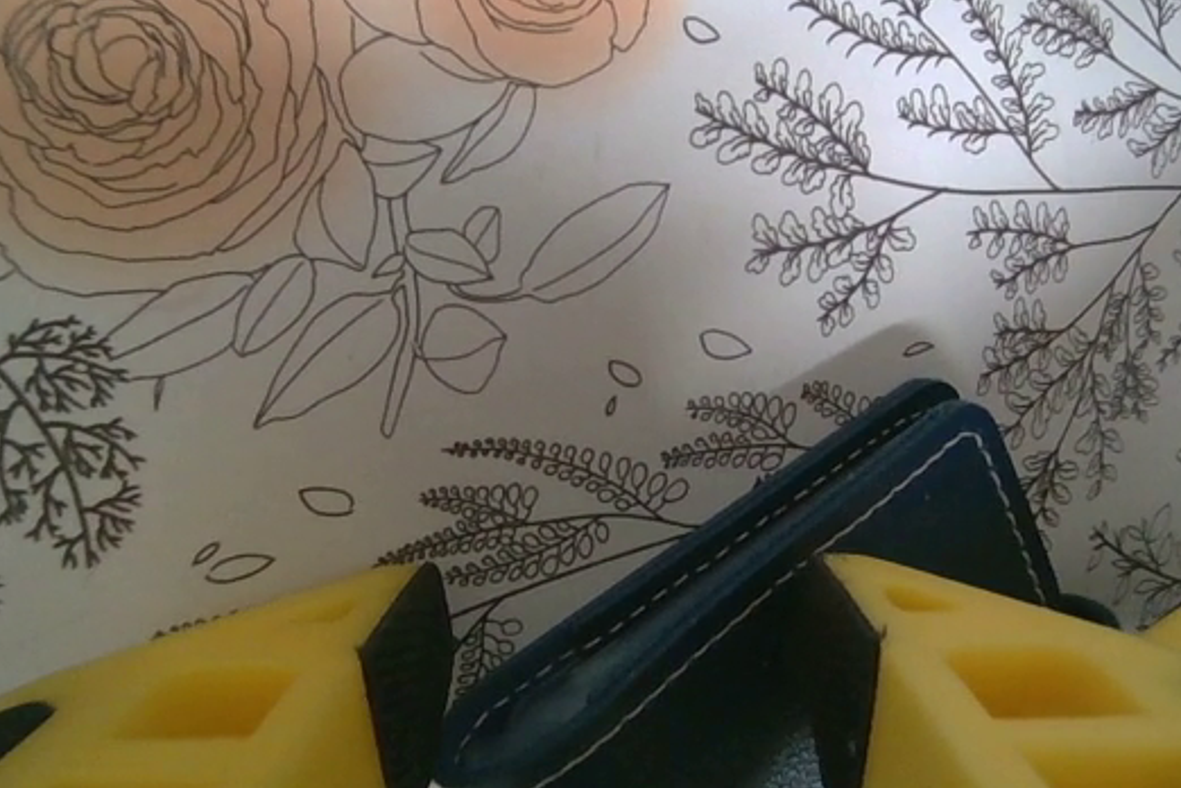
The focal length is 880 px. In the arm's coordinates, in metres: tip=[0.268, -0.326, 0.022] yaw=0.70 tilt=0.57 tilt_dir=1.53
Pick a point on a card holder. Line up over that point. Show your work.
Card holder: pixel (779, 589)
Spot straight below the gripper: (621, 595)
Offset right in the image ≈ 0.016 m
Offset up in the image ≈ 0.000 m
Image right, in the arm's axes = (cos(yaw), sin(yaw)) = (cos(0.70), sin(0.70)) = (0.765, 0.644)
Image up, in the arm's axes = (-sin(yaw), cos(yaw)) = (-0.644, 0.765)
Move = offset right × image right + offset up × image up = 0.016 × (0.765, 0.644) + 0.000 × (-0.644, 0.765) = (0.012, 0.010) m
New position = tip + move = (0.268, -0.326) + (0.012, 0.010) = (0.280, -0.316) m
Distance to move = √(0.012² + 0.010²) = 0.016 m
Lined up before moving (within 0.02 m)? 0.016 < 0.02, so yes
